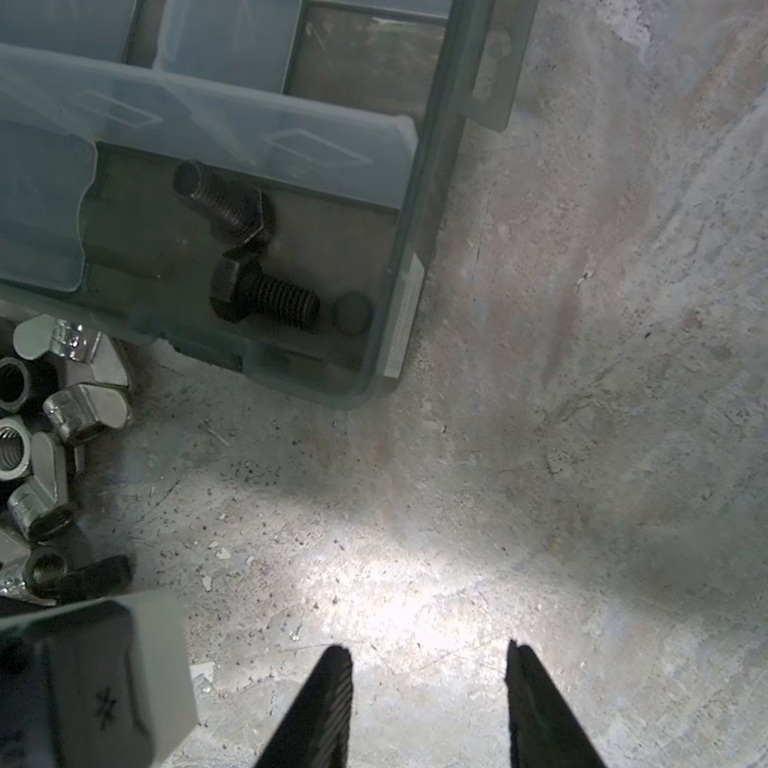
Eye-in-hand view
If the gripper travels 70 millimetres the way it's pointing, do its fingertips pass the point level with the black hex bolt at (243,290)? (yes/no)
No

How should the gripper move sideways to line up with the black screw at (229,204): to the left or to the right?
Left

Is 50 millimetres forward too short, in the sense that the gripper's fingertips would stop short of the black screw? (yes/no)
Yes

In this frame, does nudging the black hex bolt right put more distance between it and the gripper? (yes/no)
No

So the gripper's too close to the black hex bolt — which way should it move in the image, up or down?
Down

